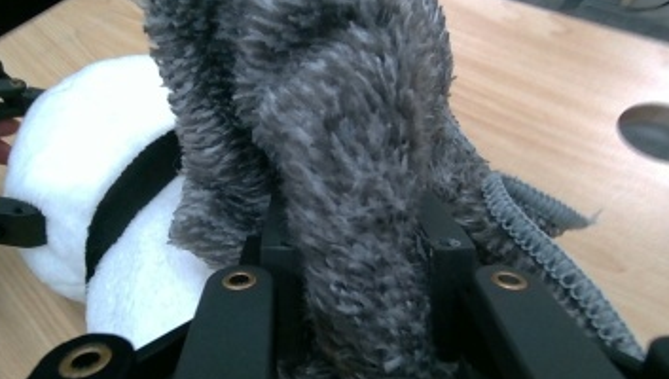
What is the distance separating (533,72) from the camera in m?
0.307

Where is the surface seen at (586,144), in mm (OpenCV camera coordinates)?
(159, -28, 267)

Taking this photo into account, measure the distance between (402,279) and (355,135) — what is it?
2.8 cm

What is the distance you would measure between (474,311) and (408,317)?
0.038 feet

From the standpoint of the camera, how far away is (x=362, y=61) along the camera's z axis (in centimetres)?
7.3

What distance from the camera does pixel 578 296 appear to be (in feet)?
0.326

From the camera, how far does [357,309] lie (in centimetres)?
7.5

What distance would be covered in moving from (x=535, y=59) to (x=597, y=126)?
0.072 m

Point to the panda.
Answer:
[95,182]

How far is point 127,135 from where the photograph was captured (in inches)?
6.81

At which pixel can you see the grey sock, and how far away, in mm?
(351, 154), 74 mm

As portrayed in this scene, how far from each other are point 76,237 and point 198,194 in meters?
0.112

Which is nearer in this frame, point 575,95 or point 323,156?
point 323,156

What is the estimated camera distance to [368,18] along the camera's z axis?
74 mm

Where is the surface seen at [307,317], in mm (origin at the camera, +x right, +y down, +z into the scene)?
(-5, 25, 80)

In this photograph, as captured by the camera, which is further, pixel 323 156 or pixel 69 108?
pixel 69 108

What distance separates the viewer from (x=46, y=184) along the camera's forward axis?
17.2 cm

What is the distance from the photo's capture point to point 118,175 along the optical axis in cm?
16.6
